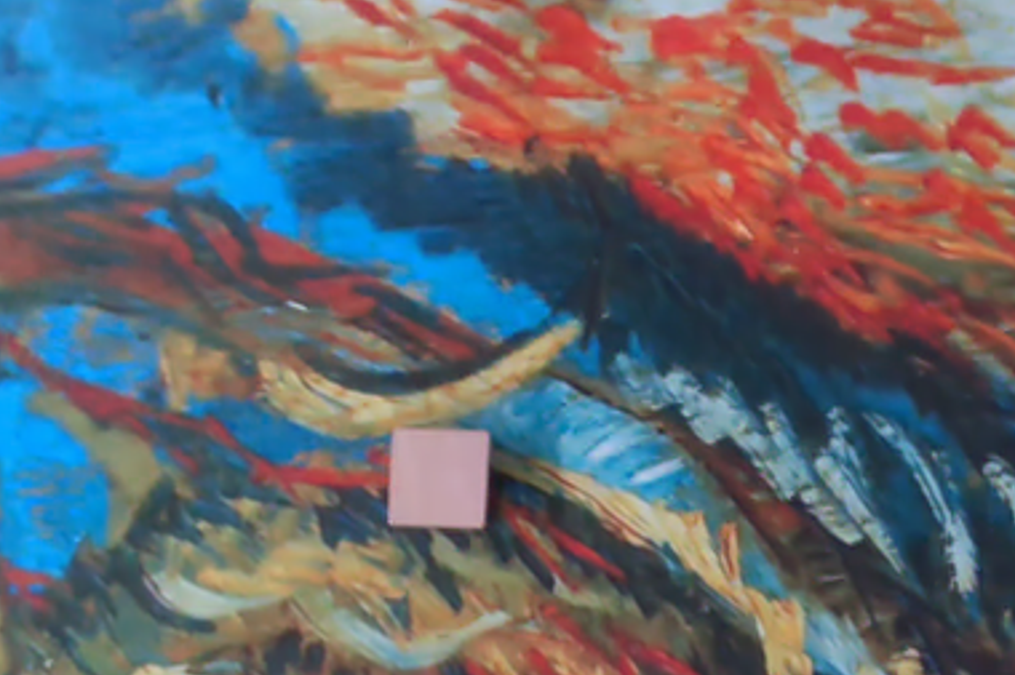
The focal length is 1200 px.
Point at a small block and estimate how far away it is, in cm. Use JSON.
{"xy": [436, 497], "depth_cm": 36.4}
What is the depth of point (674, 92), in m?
0.40
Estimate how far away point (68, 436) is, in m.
0.39
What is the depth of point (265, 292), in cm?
39.1
